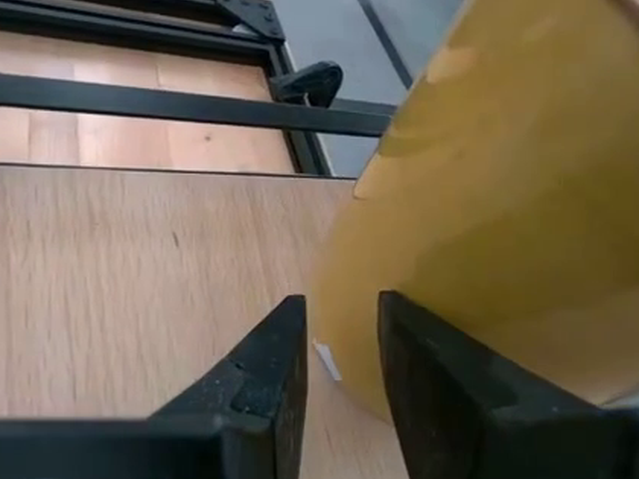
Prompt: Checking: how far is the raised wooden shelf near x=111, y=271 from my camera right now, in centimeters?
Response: 14.1 cm

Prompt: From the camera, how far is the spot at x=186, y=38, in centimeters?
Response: 42.9 cm

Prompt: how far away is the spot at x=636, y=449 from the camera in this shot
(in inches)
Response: 1.5 in

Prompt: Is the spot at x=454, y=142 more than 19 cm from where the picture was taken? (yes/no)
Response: no

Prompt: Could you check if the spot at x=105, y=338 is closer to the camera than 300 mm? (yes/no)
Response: yes

